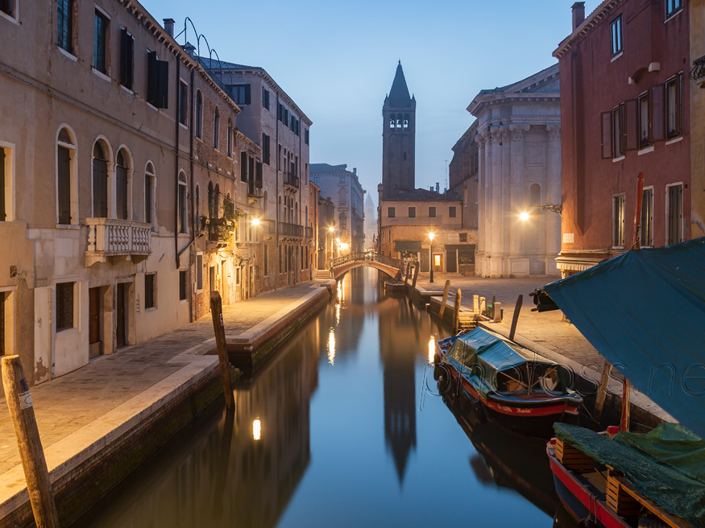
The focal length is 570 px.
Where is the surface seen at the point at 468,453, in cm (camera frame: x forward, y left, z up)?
(973, -199, -325)

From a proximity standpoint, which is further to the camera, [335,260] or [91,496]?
[335,260]

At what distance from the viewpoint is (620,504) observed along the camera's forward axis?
5.49 metres

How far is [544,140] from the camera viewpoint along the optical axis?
36761 mm

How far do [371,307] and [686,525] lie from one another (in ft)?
88.8

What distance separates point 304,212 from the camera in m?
38.6

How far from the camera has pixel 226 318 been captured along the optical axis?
17817 mm

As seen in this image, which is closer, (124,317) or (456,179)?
(124,317)

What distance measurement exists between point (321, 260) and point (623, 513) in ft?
137

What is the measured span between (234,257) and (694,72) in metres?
16.1

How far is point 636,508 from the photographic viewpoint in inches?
215

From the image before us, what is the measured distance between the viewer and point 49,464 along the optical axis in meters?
5.72

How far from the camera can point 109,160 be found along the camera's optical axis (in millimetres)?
11743

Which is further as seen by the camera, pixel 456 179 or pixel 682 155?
pixel 456 179

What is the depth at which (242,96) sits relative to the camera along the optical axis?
2746 centimetres

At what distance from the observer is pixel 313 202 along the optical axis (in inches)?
1656

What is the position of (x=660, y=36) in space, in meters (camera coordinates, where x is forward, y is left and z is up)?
(12.93, -6.98, 5.17)

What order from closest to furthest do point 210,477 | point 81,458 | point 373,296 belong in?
point 81,458
point 210,477
point 373,296

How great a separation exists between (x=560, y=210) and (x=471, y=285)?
13.1 meters

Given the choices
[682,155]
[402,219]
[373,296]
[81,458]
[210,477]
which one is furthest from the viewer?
[402,219]

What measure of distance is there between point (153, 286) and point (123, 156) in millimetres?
3373

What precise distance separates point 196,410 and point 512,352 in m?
5.88

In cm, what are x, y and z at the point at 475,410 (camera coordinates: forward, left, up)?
(1125, -244, -290)
